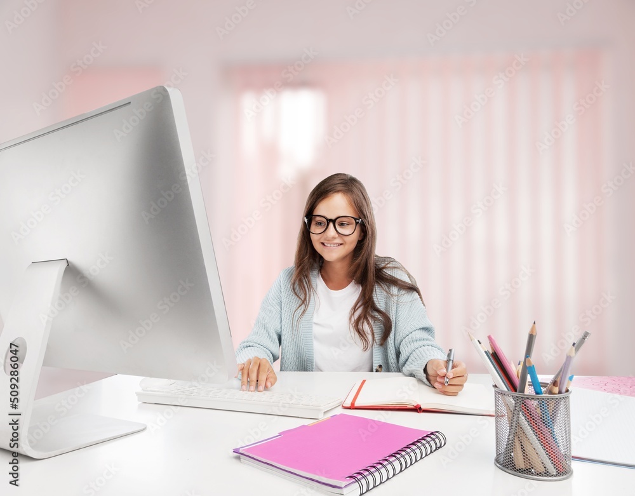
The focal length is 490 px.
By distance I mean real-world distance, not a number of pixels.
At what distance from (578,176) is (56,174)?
2.93 meters

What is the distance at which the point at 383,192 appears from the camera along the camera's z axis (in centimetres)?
300

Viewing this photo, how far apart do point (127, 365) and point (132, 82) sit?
2.92 meters

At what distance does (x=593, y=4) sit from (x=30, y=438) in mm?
3381

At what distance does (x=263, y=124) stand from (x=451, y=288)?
5.14 feet

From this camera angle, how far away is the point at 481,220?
2.94 metres

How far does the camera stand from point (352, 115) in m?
3.04

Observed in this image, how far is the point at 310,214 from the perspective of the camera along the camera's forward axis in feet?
5.40

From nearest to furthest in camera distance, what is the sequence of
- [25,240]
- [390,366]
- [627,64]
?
1. [25,240]
2. [390,366]
3. [627,64]

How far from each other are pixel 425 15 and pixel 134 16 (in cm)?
186

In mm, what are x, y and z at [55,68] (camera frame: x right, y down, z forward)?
(-1709, -1172, 3164)

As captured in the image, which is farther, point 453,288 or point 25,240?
point 453,288

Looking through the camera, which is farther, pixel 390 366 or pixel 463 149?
pixel 463 149

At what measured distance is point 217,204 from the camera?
313 centimetres

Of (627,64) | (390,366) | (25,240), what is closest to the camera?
(25,240)

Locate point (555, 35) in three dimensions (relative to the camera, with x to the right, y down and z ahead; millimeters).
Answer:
(1405, -1253, 2865)

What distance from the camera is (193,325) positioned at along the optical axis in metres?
0.64

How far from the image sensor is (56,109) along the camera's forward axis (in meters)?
3.17

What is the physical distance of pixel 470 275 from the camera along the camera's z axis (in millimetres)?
2947

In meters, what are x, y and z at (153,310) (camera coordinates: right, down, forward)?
(-0.23, 0.09, 0.67)

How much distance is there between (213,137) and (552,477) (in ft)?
9.45

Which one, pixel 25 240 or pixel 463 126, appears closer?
pixel 25 240

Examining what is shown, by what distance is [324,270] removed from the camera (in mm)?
1686
